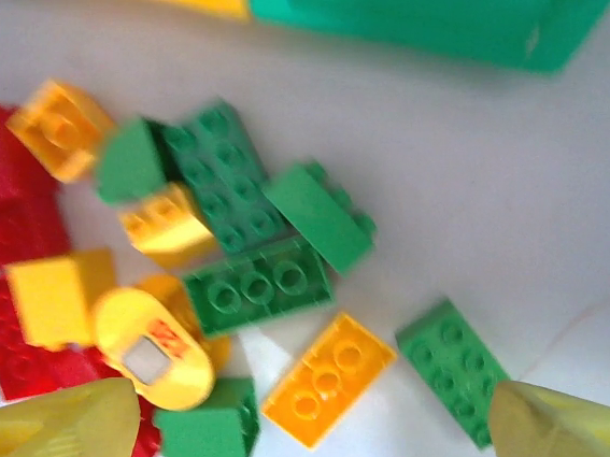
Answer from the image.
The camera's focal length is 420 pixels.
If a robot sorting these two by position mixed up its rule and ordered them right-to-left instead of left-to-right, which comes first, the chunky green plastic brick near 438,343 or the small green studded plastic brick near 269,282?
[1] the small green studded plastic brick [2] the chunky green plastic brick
2
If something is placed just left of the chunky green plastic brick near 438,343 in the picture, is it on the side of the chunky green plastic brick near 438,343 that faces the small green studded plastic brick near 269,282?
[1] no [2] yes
2
